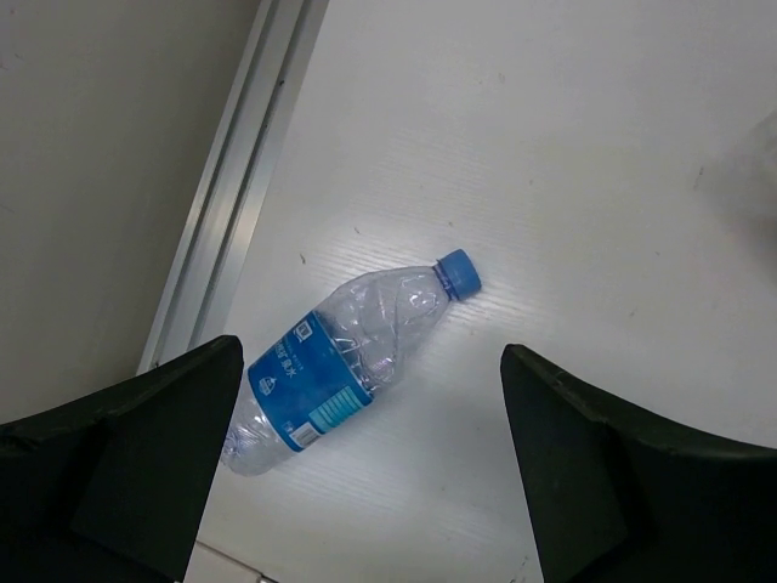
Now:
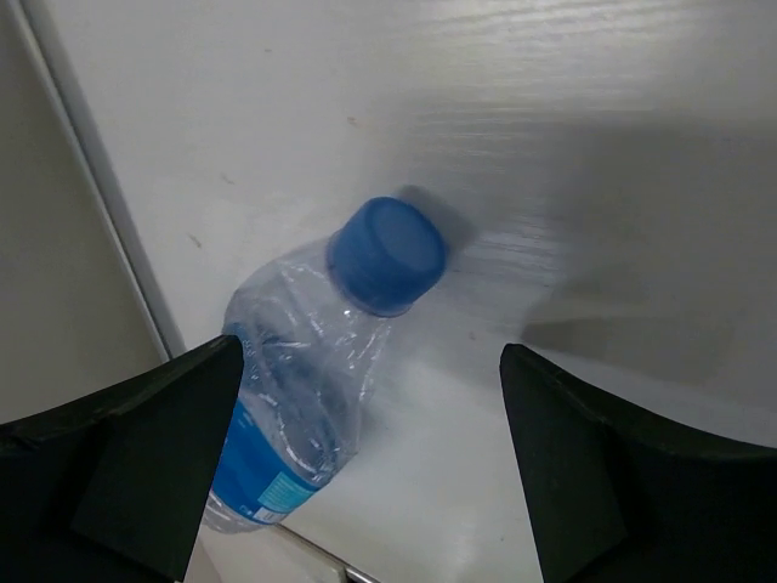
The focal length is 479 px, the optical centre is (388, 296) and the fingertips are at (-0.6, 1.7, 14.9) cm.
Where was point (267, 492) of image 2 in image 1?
[323, 405]
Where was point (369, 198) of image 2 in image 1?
[458, 249]
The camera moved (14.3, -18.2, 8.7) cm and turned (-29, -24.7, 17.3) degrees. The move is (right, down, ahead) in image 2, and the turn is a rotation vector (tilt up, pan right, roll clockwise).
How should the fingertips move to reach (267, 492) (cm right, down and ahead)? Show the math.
In image 1: (323, 405)
Lens distortion: small
With the camera's turn undone = (323, 405) rotated by (29, 24.7, -17.3) degrees = (535, 138)
Parallax in y = 138 - 492 = -354 px
Pixels from centre = 138 - 296 = -158 px
Depth = (focal length * move down - pixels from centre * move ahead) / parallax = (479 * (-18.2) - (-158) * 8.7) / (-354) = (-8717.8 - (-1374.6)) / (-354) = -7343.2 / (-354) = 20.7 cm
Right of the camera = (x - centre x) * depth / focal length = (267 - 388) * 20.7 / 479 = -5.2 cm
Down from the camera = (y - centre y) * depth / focal length = (492 - 296) * 20.7 / 479 = 8.5 cm
From the fingertips = (right, down, depth) - fingertips = (-5.2, 8.5, 20.7) - (-0.6, 1.7, 14.9) = (-4.6, 6.8, 5.8) cm
Between the fingers? no
